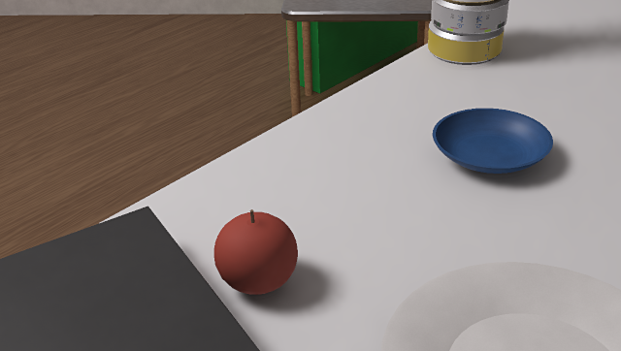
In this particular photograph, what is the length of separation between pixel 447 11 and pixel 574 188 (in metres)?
0.275

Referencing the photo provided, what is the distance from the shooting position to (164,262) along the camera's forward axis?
0.532 metres

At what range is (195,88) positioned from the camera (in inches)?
106.96

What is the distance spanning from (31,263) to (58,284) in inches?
1.39

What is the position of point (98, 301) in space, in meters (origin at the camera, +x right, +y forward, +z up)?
(-0.141, 0.501, -0.084)

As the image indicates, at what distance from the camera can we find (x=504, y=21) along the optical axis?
0.848 metres

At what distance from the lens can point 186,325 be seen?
47.9 centimetres

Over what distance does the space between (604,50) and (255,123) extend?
5.552 ft

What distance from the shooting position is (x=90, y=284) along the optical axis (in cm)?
51.5

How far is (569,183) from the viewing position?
0.660m

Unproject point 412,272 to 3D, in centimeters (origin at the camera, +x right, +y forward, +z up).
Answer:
(7.7, 57.0, -7.3)

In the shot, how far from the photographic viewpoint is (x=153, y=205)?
656 mm

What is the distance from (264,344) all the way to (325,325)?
4.5 centimetres

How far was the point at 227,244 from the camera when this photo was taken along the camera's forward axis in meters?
0.530

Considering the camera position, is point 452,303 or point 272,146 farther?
point 272,146

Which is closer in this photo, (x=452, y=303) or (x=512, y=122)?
(x=452, y=303)
